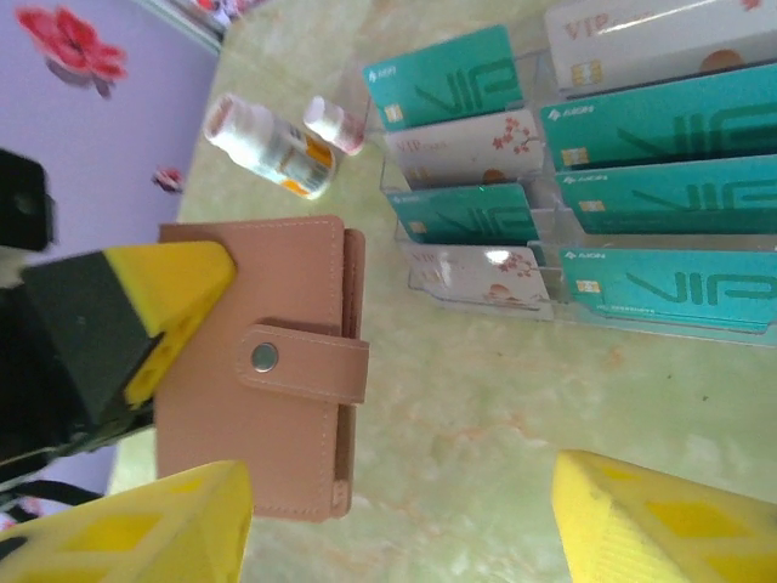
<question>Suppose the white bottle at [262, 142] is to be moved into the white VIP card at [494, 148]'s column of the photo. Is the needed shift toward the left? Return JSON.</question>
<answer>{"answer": "no"}</answer>
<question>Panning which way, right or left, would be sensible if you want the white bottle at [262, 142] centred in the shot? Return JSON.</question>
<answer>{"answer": "left"}</answer>
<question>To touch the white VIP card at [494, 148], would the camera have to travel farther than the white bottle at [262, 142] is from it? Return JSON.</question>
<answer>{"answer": "no"}</answer>
